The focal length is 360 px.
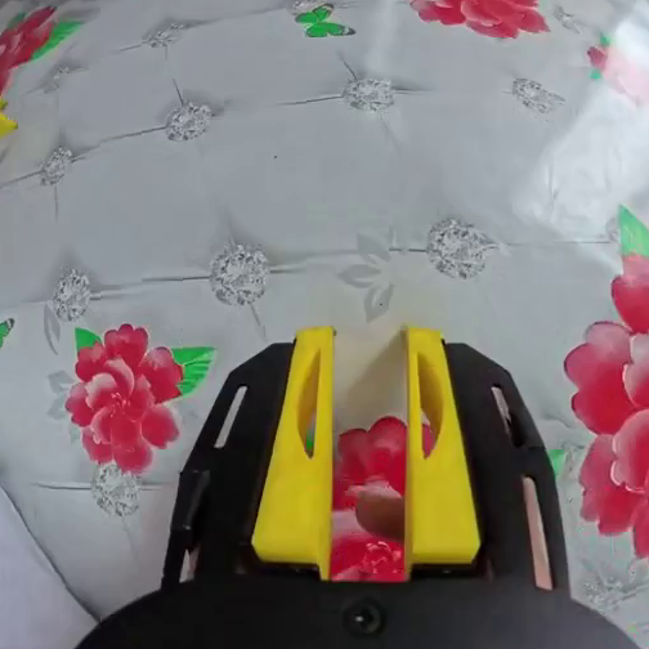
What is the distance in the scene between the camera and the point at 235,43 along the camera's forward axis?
0.245 m

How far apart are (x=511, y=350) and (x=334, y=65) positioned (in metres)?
0.236

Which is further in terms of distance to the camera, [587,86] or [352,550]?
[587,86]

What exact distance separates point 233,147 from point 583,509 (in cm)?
32.1

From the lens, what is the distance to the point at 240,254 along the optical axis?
21.0cm

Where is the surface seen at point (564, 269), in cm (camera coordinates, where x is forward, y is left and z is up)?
(19.1, -14.7, 3.5)

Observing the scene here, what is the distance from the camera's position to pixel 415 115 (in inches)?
8.60

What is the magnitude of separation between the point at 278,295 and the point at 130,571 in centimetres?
19.6

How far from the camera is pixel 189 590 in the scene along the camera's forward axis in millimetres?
47

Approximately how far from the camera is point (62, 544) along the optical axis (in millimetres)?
182

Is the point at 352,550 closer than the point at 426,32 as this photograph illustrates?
Yes

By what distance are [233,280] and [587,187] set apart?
0.802 ft

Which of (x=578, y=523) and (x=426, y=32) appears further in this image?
(x=426, y=32)

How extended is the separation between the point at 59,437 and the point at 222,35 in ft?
1.101

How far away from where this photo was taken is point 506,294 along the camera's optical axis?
19.2 cm

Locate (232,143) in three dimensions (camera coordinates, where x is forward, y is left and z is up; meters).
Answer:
(0.225, 0.063, 0.122)

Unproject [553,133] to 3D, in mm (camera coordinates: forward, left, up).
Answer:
(209, -163, 141)

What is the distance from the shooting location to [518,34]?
8.99 inches

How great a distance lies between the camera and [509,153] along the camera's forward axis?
20.8 cm

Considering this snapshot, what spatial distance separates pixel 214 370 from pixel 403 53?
0.871ft

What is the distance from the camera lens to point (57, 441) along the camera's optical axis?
0.196 m
